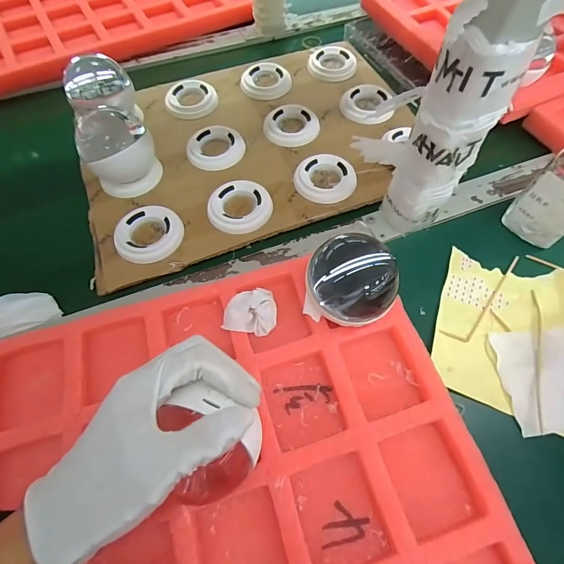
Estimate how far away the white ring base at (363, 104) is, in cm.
46.1
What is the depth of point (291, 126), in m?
0.442
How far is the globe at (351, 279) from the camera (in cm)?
28.7
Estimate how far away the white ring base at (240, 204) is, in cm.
38.6
